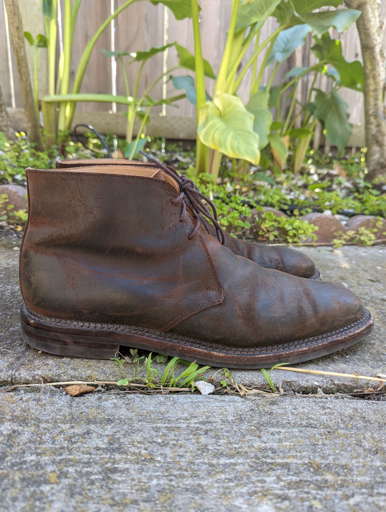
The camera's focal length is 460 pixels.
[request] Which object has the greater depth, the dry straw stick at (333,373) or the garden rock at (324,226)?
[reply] The garden rock.
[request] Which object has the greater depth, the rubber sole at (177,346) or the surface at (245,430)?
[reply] The rubber sole at (177,346).
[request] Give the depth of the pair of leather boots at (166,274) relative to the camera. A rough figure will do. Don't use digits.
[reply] Thirty-eight centimetres.
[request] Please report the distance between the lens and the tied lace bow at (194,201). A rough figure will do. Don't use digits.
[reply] Thirty-nine centimetres.
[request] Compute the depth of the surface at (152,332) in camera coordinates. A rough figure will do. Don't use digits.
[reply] Thirty-nine centimetres.
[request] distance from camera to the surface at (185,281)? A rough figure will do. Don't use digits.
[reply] Thirty-eight centimetres.
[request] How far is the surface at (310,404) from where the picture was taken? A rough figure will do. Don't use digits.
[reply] Thirty-five centimetres.
